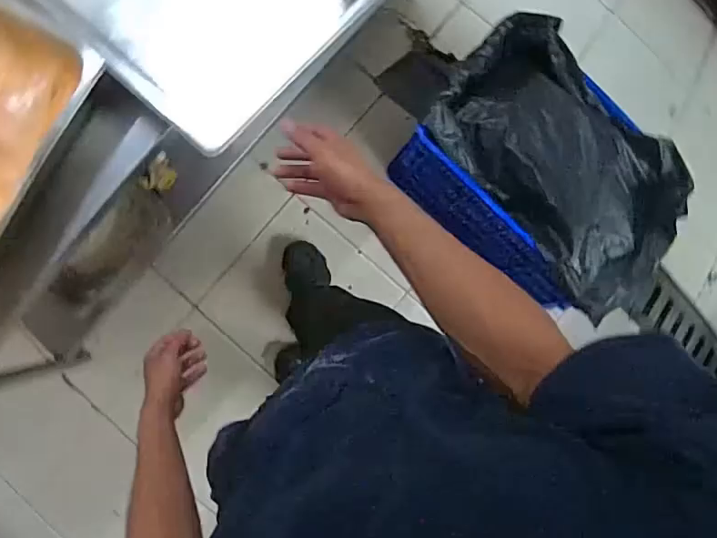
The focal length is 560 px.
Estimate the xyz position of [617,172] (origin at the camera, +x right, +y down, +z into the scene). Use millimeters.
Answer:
(587, -200, 1150)

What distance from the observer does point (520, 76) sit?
1183 mm

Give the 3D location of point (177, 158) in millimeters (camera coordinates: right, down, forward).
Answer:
(-406, -250, 1206)

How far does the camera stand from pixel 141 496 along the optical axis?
19.51 inches

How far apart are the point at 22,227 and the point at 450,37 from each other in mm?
1305

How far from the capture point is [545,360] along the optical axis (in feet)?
1.47

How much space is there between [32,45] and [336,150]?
43.8cm

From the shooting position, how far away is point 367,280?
4.735 feet

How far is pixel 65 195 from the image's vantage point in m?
0.64

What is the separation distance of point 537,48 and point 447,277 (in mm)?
900

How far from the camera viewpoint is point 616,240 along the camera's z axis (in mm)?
1138

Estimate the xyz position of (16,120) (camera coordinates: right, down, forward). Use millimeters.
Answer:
(-431, -189, 601)

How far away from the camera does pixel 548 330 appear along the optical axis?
1.512 feet

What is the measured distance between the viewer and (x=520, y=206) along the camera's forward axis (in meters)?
1.14

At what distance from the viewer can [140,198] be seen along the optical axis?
1195 millimetres
